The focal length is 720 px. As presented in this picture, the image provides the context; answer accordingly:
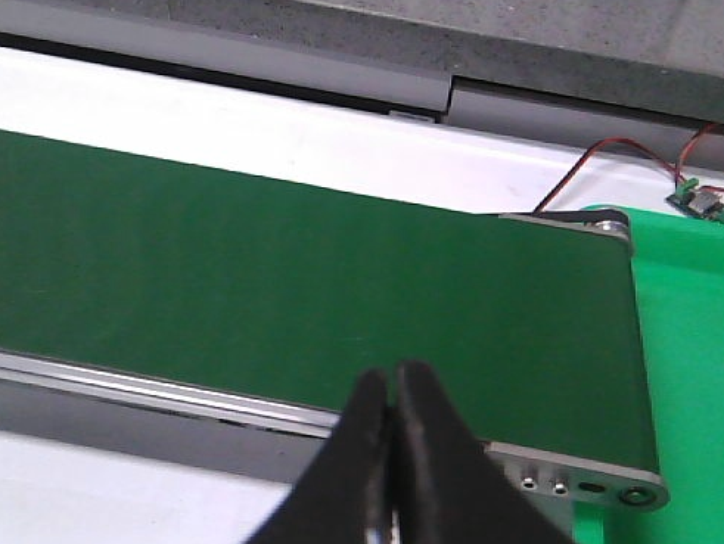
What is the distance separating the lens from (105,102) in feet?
1.891

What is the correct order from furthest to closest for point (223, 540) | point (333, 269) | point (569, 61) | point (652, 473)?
point (569, 61) → point (333, 269) → point (223, 540) → point (652, 473)

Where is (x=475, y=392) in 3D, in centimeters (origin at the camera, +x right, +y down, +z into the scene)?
(5.2, 5.5, 33.6)

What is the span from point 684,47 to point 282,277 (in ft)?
1.204

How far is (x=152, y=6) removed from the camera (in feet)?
1.819

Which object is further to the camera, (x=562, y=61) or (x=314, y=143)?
(x=314, y=143)

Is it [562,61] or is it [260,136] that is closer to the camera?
[562,61]

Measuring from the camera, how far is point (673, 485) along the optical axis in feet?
1.257

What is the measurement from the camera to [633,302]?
381mm

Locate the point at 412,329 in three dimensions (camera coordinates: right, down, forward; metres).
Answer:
(0.025, 0.028, 0.358)

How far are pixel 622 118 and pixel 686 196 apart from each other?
7.8cm

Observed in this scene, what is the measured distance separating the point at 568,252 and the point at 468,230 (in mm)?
57

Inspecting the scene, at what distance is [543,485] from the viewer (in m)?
0.321

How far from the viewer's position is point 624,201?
54.3 centimetres

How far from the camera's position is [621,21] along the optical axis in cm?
55.4

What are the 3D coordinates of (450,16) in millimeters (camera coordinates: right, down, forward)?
(66, -191, 534)

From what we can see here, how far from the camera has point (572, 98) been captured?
561 mm

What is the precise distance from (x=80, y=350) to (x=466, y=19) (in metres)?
0.361

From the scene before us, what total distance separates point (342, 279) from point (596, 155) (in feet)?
0.997

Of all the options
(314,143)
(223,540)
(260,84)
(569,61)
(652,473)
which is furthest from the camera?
(260,84)

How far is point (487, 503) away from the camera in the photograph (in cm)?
7.6

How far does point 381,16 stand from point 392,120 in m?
0.093

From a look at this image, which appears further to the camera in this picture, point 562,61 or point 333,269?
point 562,61
